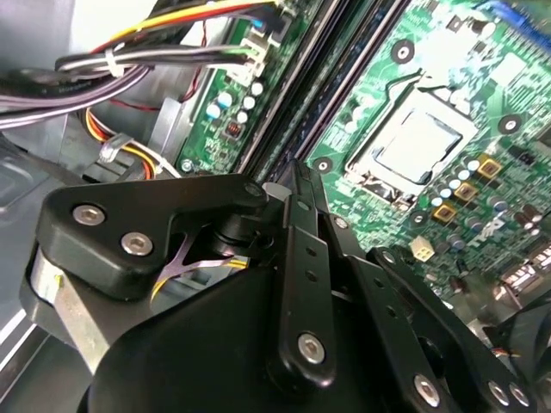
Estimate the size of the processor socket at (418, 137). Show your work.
Actual size ~ 5.6 cm
Edges: (386, 185), (443, 100)
Apparent size = sqrt((443 - 386)**2 + (185 - 100)**2) = 102 px
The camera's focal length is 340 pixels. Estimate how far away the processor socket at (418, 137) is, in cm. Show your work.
Distance = focal length * actual size / apparent size = 340 * 5.6 / 102 = 18.7 cm
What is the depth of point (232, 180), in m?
0.12
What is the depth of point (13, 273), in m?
0.12
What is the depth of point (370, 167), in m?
0.20
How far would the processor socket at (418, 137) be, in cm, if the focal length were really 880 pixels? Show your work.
Distance = focal length * actual size / apparent size = 880 * 5.6 / 102 = 48.3 cm
